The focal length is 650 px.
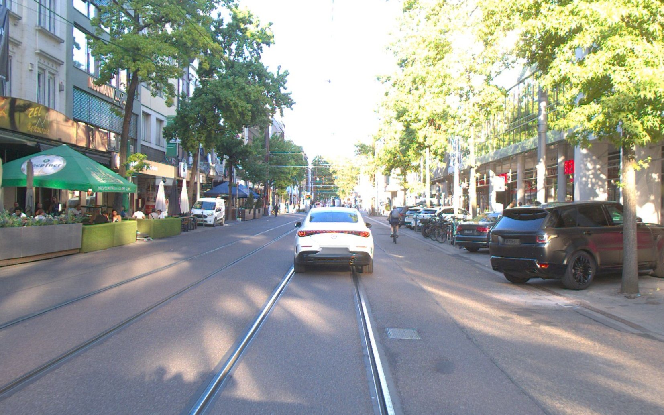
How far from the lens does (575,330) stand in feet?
28.1

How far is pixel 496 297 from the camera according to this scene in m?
11.5

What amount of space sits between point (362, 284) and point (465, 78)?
51.9ft

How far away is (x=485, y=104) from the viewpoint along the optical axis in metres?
27.5

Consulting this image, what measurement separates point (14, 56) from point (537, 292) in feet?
79.1

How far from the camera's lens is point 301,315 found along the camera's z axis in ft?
29.9

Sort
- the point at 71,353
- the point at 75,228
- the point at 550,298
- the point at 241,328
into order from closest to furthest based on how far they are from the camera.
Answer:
1. the point at 71,353
2. the point at 241,328
3. the point at 550,298
4. the point at 75,228

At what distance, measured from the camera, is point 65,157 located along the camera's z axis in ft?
74.7

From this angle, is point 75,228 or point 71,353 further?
point 75,228

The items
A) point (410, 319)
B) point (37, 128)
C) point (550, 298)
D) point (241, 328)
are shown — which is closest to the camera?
point (241, 328)

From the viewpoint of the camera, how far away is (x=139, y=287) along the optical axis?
39.9ft

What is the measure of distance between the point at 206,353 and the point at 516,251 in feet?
27.5

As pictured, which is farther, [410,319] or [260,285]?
[260,285]

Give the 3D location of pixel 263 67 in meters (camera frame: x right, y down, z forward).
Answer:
(-4.53, -8.82, 42.95)

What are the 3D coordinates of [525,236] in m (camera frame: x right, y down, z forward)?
(3.99, 0.58, 13.25)

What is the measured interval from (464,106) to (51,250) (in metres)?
16.1

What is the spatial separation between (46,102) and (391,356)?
27742mm

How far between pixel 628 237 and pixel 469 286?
3.20 metres

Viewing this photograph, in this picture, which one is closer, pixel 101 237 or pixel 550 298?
pixel 550 298

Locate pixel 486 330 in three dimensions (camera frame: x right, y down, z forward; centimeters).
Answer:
(200, 152, 837)

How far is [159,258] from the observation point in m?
18.9

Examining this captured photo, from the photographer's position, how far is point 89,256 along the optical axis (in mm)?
20042

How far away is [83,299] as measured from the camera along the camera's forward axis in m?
10.6
